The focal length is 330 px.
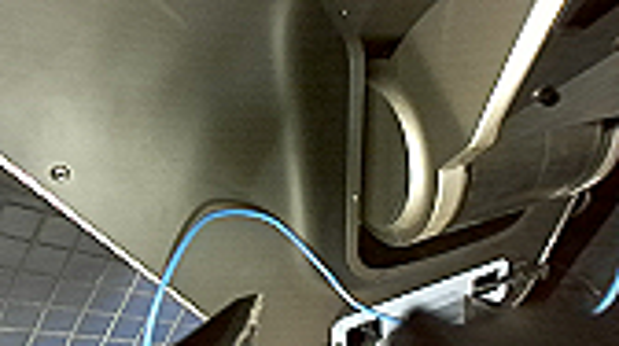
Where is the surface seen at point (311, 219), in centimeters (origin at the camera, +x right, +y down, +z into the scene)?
(0.5, 2.9, 25.9)

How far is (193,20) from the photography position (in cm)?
20.2

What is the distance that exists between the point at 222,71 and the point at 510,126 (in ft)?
0.55

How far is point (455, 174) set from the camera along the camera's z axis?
7.14 inches

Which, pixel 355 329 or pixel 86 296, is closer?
pixel 355 329

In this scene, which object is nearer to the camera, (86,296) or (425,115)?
(425,115)

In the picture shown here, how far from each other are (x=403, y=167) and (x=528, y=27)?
0.289 ft

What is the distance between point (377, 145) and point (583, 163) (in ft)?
0.49

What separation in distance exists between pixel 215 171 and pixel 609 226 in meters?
1.18

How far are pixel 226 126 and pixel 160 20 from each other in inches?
2.89

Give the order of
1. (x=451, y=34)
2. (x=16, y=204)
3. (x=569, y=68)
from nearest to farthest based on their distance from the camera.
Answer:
(x=569, y=68)
(x=451, y=34)
(x=16, y=204)

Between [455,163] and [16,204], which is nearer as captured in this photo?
[455,163]

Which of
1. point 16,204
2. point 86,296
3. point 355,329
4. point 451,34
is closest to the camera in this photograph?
point 451,34

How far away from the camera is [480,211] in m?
0.21

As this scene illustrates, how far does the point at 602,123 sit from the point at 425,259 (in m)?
0.16

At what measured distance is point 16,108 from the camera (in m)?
0.18

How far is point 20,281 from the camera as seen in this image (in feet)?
1.64

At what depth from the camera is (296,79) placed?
8.94 inches

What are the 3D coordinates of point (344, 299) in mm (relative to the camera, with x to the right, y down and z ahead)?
(37, 109, 302)

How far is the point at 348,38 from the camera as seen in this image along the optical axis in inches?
7.89

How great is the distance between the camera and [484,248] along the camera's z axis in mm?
361

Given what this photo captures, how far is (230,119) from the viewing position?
22.3cm

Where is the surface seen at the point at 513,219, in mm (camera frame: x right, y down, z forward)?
(210, 38, 329)
